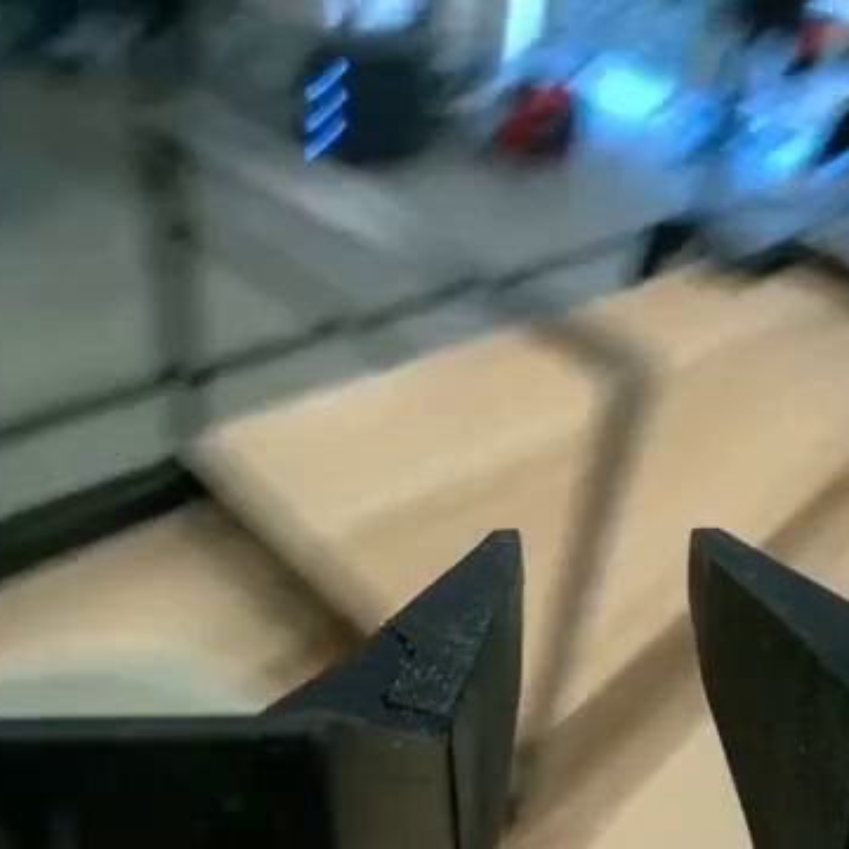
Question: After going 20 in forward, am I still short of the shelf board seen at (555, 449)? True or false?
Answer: False

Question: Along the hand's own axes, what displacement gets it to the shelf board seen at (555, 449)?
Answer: Left by 0.1 in, down by 3.4 in and forward by 10.6 in

